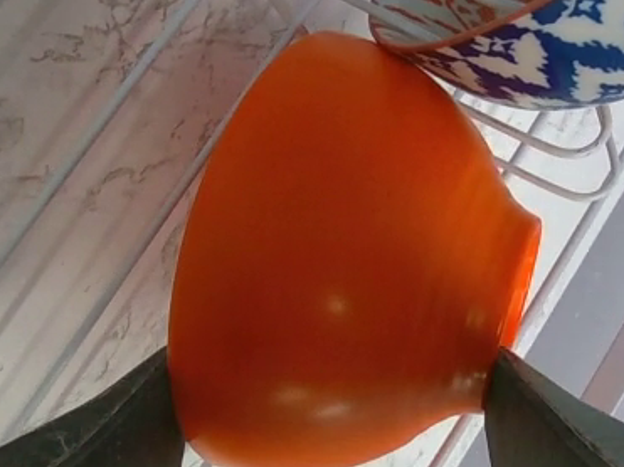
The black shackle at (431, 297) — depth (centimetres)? There isn't a black shackle in this view.
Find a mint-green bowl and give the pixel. There isn't a mint-green bowl in this view.
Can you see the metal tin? No
Give the pixel coordinates of a red bowl. (347, 257)
